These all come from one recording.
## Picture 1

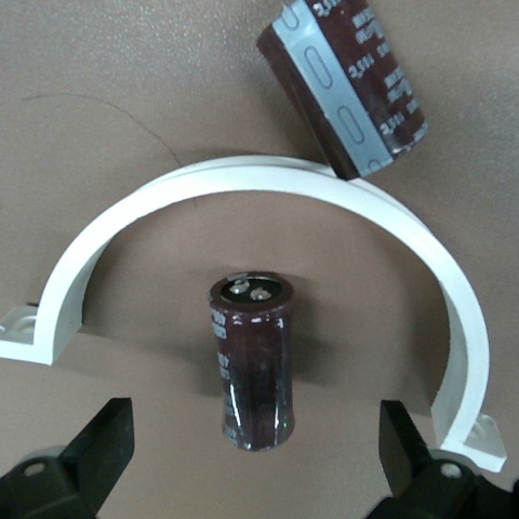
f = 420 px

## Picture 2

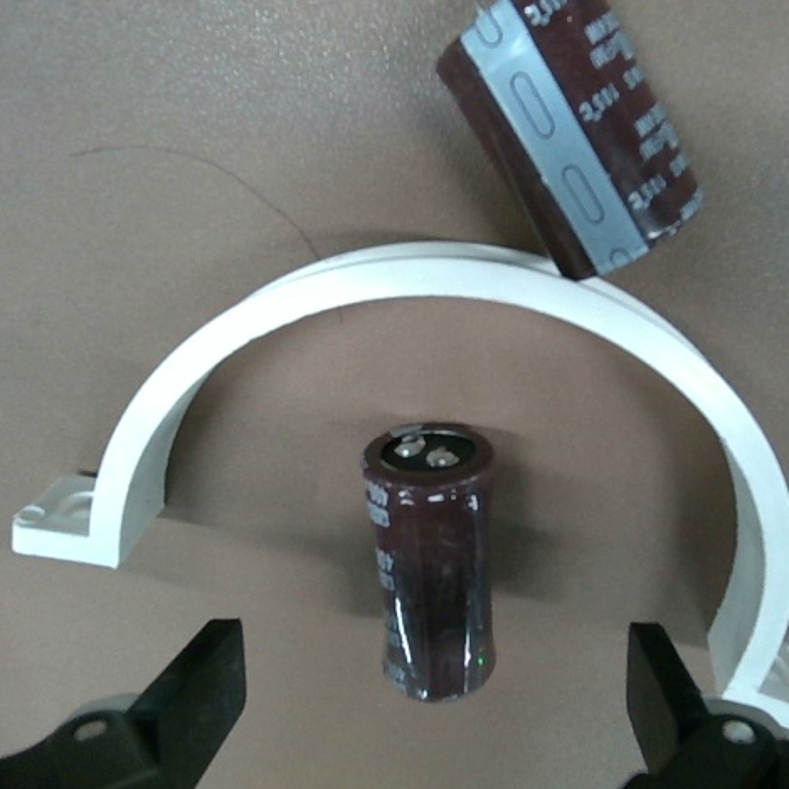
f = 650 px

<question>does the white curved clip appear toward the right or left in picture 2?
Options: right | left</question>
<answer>left</answer>
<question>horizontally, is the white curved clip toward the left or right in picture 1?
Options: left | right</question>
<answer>left</answer>
